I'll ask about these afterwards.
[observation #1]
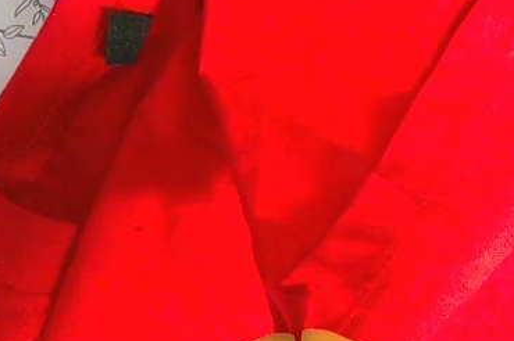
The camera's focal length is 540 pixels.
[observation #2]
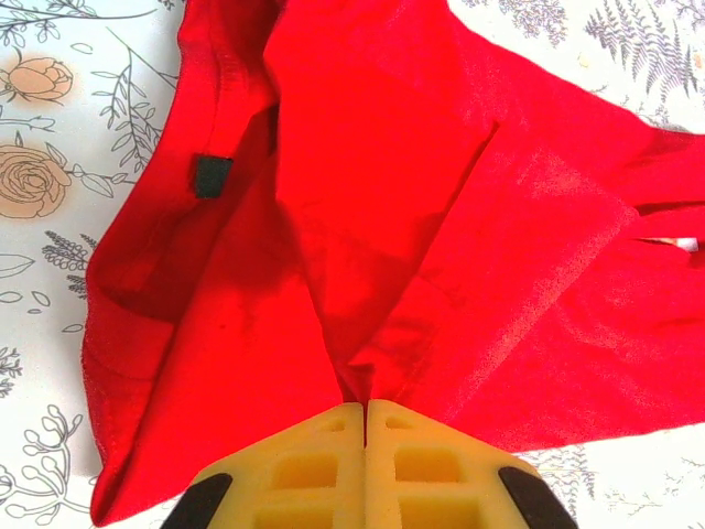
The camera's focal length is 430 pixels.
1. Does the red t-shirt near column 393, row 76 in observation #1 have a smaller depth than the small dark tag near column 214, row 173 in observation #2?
no
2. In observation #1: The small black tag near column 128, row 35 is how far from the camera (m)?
approx. 0.171m
